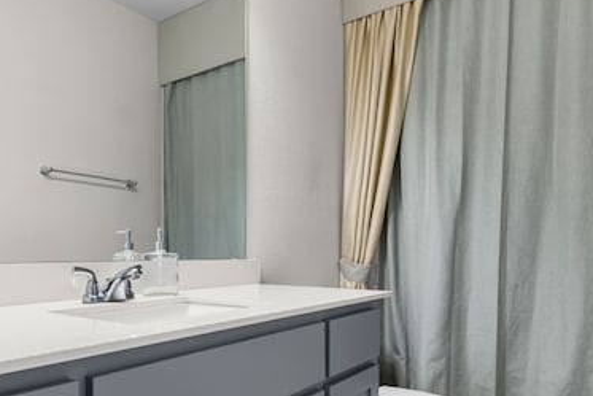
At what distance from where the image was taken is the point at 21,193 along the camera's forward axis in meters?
1.13

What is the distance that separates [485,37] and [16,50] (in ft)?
5.86

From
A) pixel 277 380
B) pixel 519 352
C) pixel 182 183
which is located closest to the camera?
pixel 277 380

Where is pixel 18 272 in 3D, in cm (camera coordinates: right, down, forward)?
(-68, 18, 110)

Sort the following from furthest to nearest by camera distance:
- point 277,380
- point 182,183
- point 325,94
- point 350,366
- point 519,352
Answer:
point 325,94, point 519,352, point 182,183, point 350,366, point 277,380

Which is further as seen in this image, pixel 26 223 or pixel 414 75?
pixel 414 75

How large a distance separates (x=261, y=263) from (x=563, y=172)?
3.97 feet

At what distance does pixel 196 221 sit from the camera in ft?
5.29

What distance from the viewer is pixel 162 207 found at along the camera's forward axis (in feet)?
4.91

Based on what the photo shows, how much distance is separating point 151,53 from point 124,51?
0.09m

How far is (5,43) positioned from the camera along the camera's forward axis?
1141 millimetres

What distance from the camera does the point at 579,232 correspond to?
192 centimetres

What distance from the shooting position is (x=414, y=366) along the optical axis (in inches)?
84.8

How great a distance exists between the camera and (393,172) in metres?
2.35

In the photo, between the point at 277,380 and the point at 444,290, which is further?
the point at 444,290

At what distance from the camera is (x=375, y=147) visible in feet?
7.65

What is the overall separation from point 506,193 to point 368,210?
1.89ft

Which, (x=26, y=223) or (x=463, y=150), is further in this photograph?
(x=463, y=150)

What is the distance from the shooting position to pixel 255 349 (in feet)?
3.21

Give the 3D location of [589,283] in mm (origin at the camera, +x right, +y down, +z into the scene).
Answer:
(1088, 332, 1895)

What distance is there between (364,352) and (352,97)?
1419 mm

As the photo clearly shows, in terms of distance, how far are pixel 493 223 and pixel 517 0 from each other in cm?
89

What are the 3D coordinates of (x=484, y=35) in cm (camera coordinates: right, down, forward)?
(76, -66, 217)
